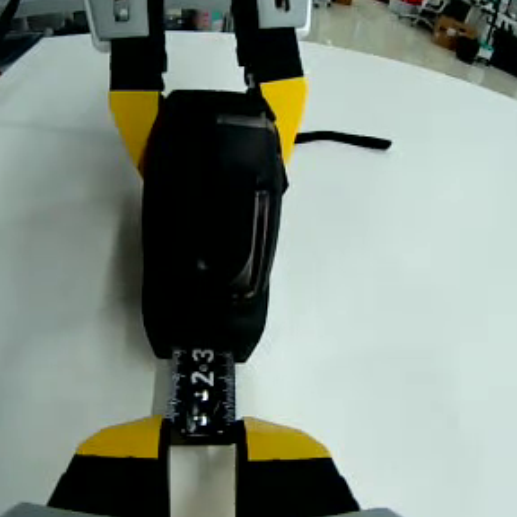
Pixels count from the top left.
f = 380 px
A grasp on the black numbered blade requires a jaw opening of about 0.022 metres.
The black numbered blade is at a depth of 0.122 metres.
